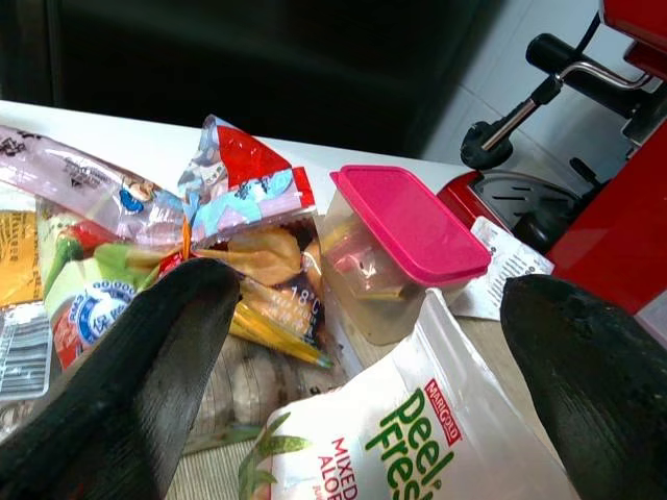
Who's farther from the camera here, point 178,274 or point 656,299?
point 656,299
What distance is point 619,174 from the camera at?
24.9 cm
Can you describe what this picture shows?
A gripper with two dark fingers is over a cluttered white counter holding a Marigold Peel Fresh juice carton, a clear tub with a pink lid, several plastic food packages and a red machine.
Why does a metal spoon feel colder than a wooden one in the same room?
Metal conducts heat away from your hand faster than wood does.
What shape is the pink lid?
The pink lid is a rectangle with rounded corners.
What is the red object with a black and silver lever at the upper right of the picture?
Probably a coffee machine
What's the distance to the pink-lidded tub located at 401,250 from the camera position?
20.4 cm
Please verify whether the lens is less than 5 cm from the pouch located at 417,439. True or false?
false
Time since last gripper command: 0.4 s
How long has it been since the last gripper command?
It has been 0.4 seconds since the last gripper command.
